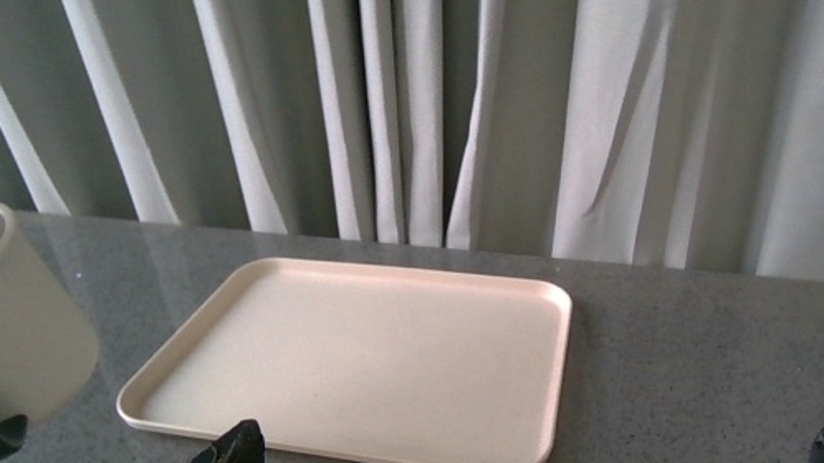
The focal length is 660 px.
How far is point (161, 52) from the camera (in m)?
0.63
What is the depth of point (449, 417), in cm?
45.4
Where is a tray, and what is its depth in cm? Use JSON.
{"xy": [411, 369], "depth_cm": 49.9}
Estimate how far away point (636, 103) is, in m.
0.52
